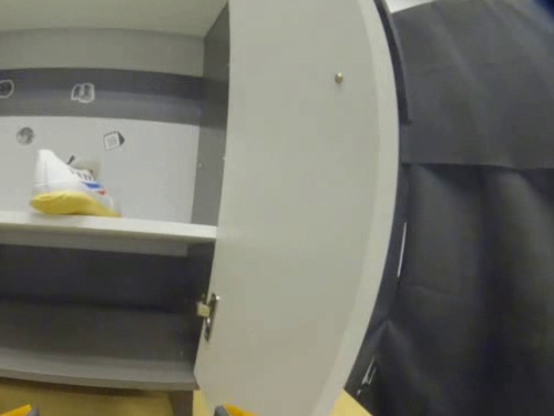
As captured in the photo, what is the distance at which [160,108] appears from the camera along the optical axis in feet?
2.073

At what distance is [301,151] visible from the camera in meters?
0.256

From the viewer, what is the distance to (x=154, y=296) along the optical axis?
63.4 centimetres

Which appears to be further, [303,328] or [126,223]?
[126,223]

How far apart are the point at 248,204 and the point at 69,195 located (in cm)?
18.5

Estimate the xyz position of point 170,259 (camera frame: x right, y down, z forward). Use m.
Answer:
(-0.202, 0.110, 0.646)

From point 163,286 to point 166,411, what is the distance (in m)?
0.274

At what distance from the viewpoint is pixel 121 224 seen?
361 mm

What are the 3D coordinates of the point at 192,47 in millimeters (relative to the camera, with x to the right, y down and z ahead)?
(-132, -382, 660)

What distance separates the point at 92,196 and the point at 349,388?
1169 mm

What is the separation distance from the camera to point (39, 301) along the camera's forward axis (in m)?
0.509

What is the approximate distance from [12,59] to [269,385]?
0.751 meters

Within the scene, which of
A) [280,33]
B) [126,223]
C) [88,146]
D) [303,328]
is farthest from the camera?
[88,146]

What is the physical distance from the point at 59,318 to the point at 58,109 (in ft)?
1.448

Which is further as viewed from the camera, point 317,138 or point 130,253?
point 130,253

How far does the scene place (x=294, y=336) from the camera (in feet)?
0.733

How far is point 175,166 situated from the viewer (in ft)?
2.113

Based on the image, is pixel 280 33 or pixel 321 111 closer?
pixel 321 111

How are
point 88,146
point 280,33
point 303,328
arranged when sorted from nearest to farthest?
point 303,328
point 280,33
point 88,146

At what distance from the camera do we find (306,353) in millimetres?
206

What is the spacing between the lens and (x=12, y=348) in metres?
0.325

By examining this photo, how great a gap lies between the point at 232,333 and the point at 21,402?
0.370 metres

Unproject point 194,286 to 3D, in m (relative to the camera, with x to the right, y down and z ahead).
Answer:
(-0.125, 0.137, 0.524)
